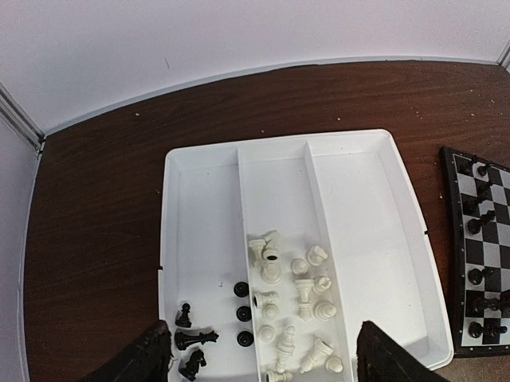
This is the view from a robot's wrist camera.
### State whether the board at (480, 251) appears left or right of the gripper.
Right, judging by the image.

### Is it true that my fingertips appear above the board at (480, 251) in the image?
No.

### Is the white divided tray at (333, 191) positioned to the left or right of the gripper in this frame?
Right for the white divided tray.

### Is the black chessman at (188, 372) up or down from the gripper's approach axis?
To aim directly at the black chessman at (188, 372), the end effector must shift, in its own frame, down.

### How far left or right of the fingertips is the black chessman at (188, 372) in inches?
About 2.8 inches left.

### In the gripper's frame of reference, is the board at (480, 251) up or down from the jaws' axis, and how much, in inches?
The TCP, moving up or down in the gripper's own frame to center on the board at (480, 251), needs to go 2.9 inches down.

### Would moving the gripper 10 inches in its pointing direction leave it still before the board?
No

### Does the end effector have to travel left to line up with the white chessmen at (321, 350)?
No

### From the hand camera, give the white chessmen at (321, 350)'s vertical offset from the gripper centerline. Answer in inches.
5.1 inches down in the wrist view.

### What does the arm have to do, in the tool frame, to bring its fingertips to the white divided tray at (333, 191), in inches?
Move the gripper 3.1 inches right, 1.2 inches down and 8.7 inches forward.

